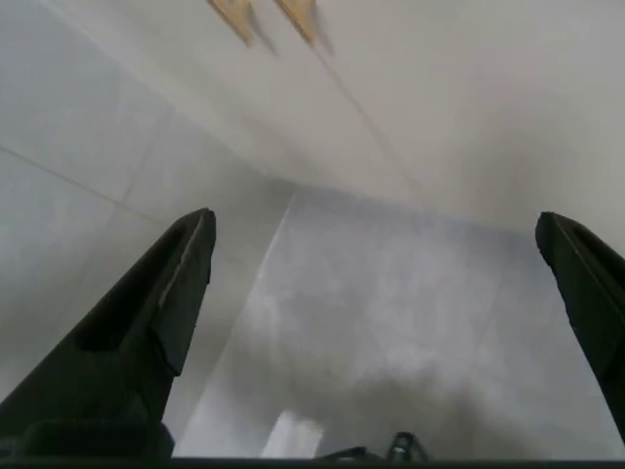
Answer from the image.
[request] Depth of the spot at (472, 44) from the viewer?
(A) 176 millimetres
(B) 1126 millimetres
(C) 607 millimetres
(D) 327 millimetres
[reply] (D)
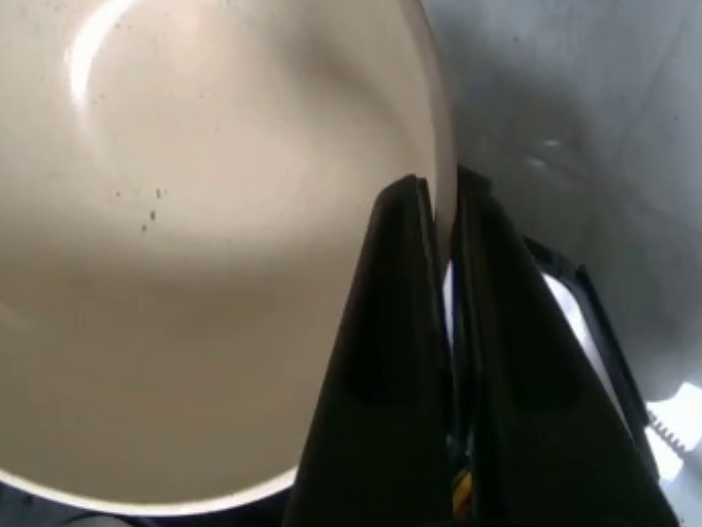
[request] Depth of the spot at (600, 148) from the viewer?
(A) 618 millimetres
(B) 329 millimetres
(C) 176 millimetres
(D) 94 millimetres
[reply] (A)
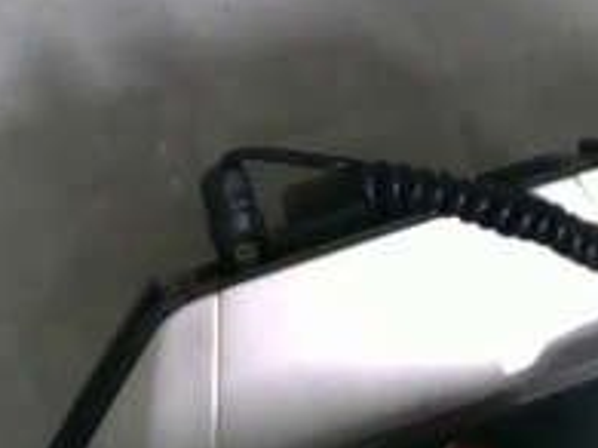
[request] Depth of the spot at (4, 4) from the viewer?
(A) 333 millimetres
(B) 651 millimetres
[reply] (B)
